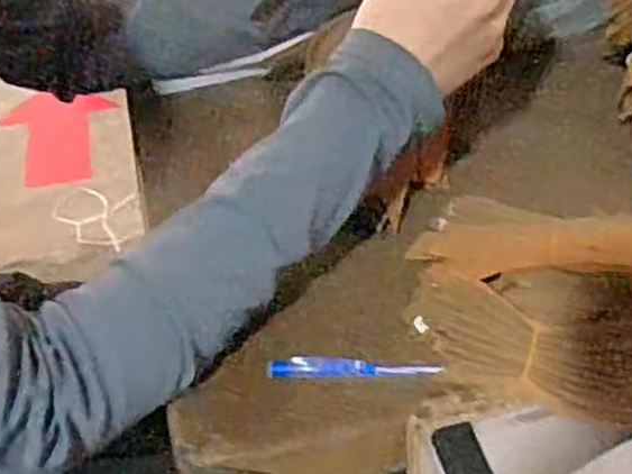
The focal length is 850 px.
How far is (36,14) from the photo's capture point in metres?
0.620

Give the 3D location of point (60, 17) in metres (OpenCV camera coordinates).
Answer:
(-0.188, -0.162, 0.632)

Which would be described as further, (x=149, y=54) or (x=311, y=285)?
(x=149, y=54)

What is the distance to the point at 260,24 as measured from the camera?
0.594 metres

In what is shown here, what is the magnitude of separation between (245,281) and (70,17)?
1.059 feet

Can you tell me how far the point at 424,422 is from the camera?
15.44 inches

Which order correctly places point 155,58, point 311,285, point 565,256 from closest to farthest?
1. point 565,256
2. point 311,285
3. point 155,58

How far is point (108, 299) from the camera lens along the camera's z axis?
39.5cm

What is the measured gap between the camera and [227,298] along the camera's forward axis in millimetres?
414

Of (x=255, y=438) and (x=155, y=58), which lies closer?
(x=255, y=438)

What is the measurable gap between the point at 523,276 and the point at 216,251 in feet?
0.513

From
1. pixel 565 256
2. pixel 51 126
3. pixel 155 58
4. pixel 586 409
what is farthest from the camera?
pixel 51 126

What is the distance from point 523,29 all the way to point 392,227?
247mm

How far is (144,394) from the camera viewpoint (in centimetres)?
40.1

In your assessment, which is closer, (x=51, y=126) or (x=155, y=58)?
(x=155, y=58)

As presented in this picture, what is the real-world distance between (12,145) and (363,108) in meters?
2.121

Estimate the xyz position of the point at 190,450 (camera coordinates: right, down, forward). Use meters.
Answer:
(-0.059, 0.100, 0.401)

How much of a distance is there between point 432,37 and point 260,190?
0.119 m

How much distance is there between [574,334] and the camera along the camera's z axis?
0.401 metres

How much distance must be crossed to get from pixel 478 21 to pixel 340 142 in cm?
9.7

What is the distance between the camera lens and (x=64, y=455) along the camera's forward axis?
389 millimetres

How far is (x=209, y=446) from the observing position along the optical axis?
398mm

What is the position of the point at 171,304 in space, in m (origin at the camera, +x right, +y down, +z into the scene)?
(-0.068, 0.032, 0.403)
